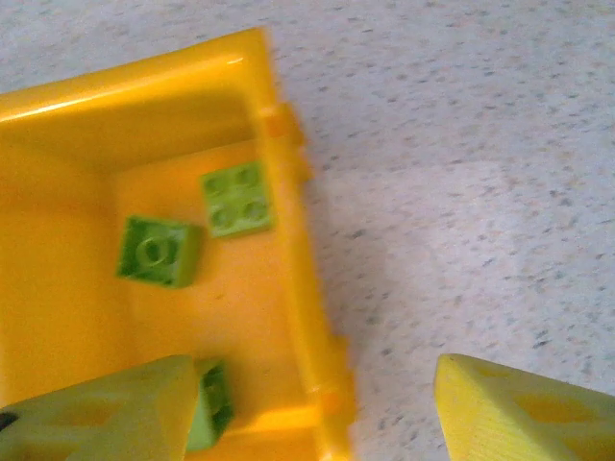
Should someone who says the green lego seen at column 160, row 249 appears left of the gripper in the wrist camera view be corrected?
no
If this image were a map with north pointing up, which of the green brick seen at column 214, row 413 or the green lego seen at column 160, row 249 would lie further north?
the green lego
